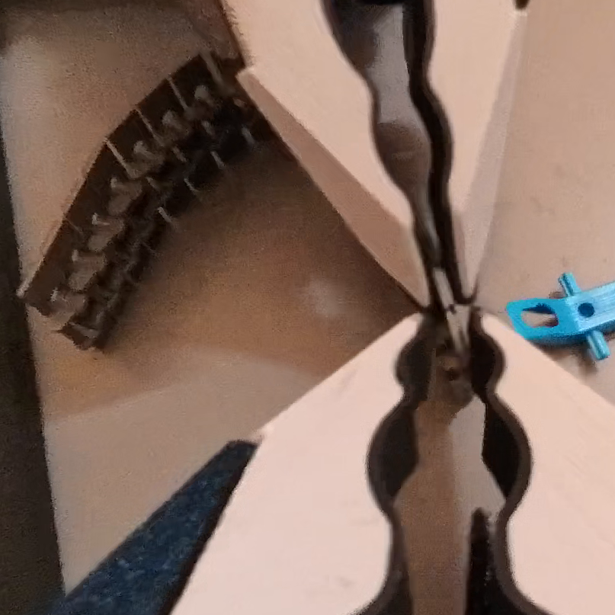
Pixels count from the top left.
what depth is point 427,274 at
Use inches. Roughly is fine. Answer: 6 in.
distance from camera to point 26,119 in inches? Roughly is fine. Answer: 10 in.
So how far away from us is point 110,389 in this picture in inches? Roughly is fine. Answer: 8 in.
